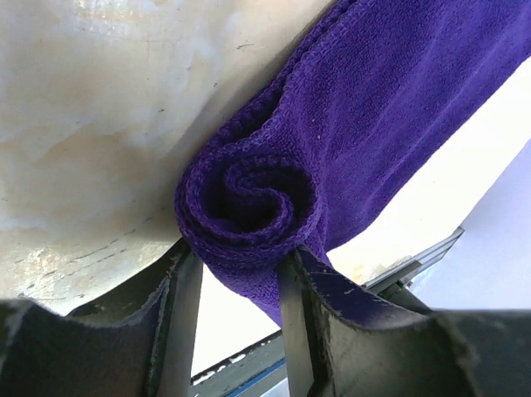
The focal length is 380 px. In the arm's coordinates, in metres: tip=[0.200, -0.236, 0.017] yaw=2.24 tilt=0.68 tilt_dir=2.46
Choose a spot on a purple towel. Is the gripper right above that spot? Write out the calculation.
Purple towel: pixel (417, 44)
Going straight down, the gripper lands at: (237, 236)
Error right in the picture ≈ 0.089 m
Error up in the picture ≈ 0.057 m
Picture right, in the arm's axes = (cos(yaw), sin(yaw)) = (cos(2.24), sin(2.24)) = (-0.620, 0.784)
Picture up, in the arm's axes = (-sin(yaw), cos(yaw)) = (-0.784, -0.620)
Move = error right × picture right + error up × picture up = 0.089 × (-0.620, 0.784) + 0.057 × (-0.784, -0.620) = (-0.100, 0.034) m
Target = tip + move = (0.200, -0.236) + (-0.100, 0.034) = (0.100, -0.202) m
Length of the move = √((-0.100)² + 0.034²) = 0.106 m
Lined up (within 0.02 m)? 0.106 ≥ 0.02, so no
